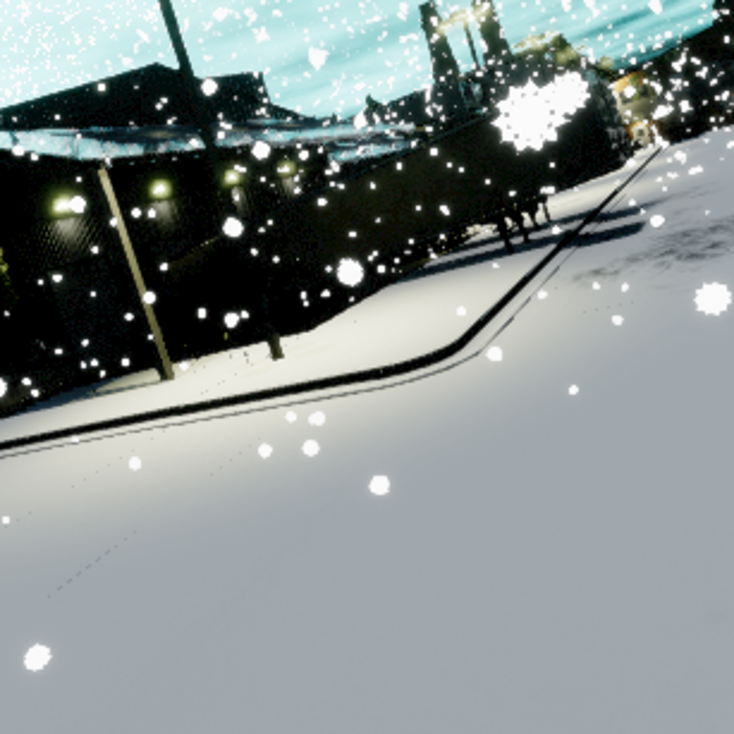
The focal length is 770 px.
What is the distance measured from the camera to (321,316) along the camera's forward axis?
91.9ft

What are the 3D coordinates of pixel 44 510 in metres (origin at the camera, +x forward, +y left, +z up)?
(11.10, 4.76, -2.06)

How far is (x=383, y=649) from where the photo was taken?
5234 millimetres

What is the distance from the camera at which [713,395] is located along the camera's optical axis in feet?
26.0

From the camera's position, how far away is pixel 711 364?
8.87 m

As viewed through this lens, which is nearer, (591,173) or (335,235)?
(591,173)

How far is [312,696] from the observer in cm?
494

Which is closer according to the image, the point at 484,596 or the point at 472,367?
the point at 484,596

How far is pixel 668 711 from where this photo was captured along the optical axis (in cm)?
404

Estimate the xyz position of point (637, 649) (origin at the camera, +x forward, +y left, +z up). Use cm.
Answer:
(455, -149, -155)

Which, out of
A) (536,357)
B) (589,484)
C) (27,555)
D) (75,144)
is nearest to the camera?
(589,484)

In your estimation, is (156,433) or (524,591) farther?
(156,433)

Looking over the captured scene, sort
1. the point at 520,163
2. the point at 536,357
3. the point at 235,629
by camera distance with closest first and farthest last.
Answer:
the point at 235,629 → the point at 536,357 → the point at 520,163

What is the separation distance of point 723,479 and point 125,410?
12441mm

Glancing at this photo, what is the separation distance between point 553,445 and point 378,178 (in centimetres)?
1656

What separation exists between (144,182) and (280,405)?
17.4 meters

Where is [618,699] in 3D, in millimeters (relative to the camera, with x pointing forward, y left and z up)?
(4215, -1277, -1692)

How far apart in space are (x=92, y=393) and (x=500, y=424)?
14.2 meters

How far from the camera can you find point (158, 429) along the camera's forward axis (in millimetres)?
14291

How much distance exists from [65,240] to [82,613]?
61.9 feet

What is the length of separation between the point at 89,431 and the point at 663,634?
13294 mm

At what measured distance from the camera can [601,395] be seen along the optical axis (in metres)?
8.91

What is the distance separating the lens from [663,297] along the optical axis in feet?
41.8
